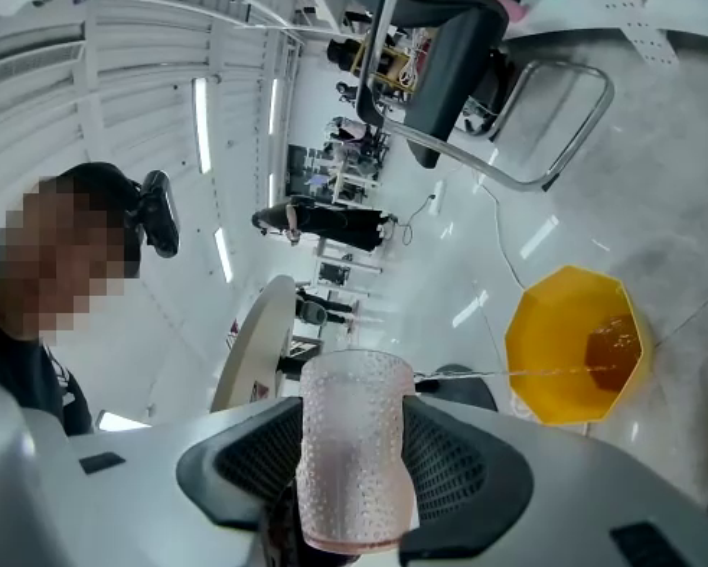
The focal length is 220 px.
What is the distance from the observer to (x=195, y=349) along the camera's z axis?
367.5 centimetres

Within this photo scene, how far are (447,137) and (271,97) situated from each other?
5312 mm

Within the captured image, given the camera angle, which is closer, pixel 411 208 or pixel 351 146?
pixel 411 208

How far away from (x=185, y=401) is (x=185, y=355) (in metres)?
1.034

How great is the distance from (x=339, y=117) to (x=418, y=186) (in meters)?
3.039

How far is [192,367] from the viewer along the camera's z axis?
145.74 inches

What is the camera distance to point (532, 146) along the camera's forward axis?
597 millimetres

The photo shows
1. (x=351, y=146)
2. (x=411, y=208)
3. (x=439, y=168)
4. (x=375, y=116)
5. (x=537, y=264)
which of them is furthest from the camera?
(x=351, y=146)

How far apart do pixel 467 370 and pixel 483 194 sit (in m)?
0.780

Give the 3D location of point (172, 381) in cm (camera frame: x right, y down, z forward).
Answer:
(-323.8, 173.6, 298.4)

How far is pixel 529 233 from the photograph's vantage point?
1.976ft

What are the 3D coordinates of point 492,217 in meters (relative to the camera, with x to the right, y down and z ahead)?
(0.582, -0.281, 0.809)

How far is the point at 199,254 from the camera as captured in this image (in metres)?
3.529

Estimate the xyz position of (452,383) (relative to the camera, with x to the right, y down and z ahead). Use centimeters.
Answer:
(42.2, 42.6, 83.7)

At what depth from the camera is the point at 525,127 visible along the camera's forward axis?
2.056 ft

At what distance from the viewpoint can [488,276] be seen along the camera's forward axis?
0.783m

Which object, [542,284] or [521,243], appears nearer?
[542,284]

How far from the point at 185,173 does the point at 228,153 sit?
1.365 metres

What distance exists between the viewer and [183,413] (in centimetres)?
331.4

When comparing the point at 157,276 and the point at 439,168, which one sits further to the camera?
the point at 157,276

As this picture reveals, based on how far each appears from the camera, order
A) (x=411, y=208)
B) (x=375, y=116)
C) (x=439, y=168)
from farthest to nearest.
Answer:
(x=411, y=208), (x=439, y=168), (x=375, y=116)

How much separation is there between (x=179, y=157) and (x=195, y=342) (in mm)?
3185

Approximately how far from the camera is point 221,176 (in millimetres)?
3523
